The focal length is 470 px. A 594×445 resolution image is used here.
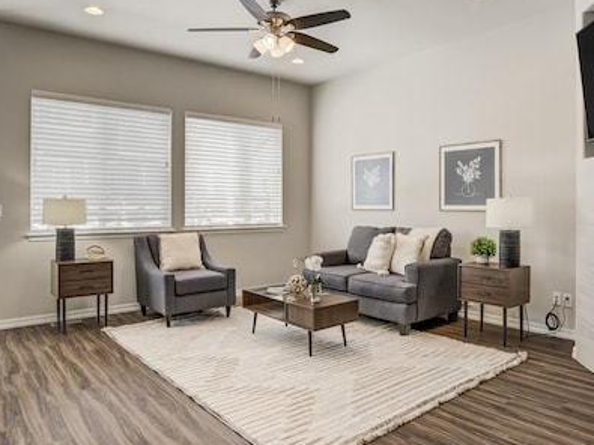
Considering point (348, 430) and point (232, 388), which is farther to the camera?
point (232, 388)

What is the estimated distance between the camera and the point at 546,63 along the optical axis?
4.37 meters

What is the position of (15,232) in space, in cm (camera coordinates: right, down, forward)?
(-291, 9, 489)

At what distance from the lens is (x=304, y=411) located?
9.26 feet

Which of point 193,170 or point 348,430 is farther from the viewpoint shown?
point 193,170

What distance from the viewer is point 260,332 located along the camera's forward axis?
4.53 meters

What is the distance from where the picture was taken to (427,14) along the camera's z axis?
441cm

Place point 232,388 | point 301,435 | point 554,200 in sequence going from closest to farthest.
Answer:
point 301,435 → point 232,388 → point 554,200

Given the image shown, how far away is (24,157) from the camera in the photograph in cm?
492

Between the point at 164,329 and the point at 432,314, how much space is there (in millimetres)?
2648

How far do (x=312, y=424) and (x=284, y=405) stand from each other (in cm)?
31

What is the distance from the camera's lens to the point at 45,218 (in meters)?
4.54

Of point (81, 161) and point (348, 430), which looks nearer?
point (348, 430)

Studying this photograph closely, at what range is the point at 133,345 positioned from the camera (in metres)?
4.21

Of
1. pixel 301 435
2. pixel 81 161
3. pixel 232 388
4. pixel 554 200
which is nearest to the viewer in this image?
pixel 301 435

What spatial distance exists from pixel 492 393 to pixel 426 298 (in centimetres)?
146

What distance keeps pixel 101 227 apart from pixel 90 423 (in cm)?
303

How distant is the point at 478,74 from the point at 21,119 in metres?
4.88

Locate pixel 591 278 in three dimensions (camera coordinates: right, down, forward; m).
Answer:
(2.19, 0.41, 3.43)

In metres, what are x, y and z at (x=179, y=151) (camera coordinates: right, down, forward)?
(-1.48, -0.91, 5.90)

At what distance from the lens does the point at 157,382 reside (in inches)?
133

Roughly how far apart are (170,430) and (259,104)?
16.1 ft

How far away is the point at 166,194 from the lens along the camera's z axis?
5.83 meters
